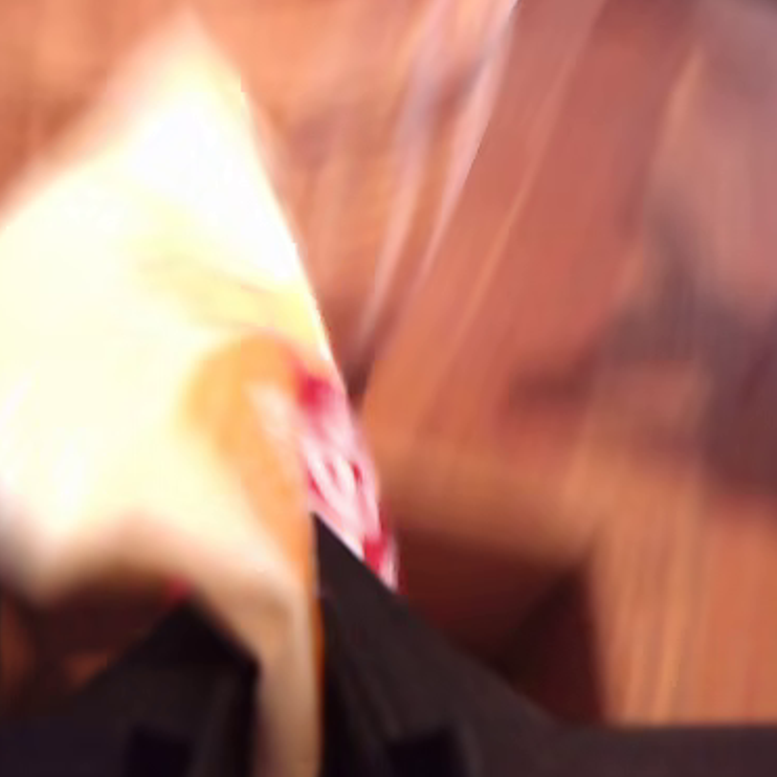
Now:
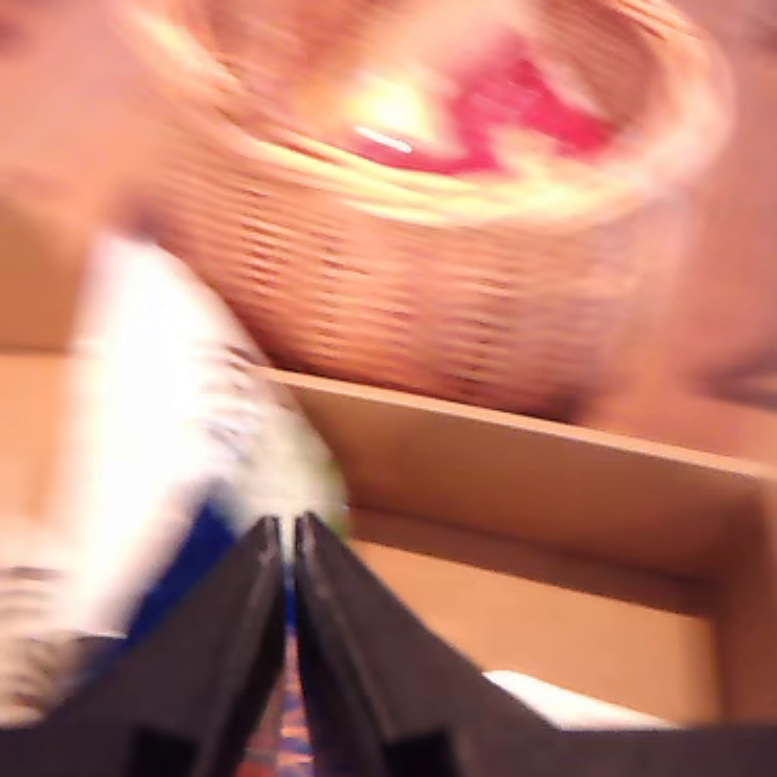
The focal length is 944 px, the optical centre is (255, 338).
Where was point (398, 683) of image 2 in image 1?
on the gripper
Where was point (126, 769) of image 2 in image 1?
on the gripper
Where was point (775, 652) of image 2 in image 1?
hidden
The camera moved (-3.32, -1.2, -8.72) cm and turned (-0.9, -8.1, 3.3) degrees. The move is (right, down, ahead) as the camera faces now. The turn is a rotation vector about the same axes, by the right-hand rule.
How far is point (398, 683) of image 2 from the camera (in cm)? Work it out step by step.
Same point in image 1: it moves with the camera, so can't triangulate
Depth ≈ 8.5 cm
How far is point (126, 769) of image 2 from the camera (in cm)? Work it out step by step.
Same point in image 1: it moves with the camera, so can't triangulate
Depth ≈ 5.5 cm
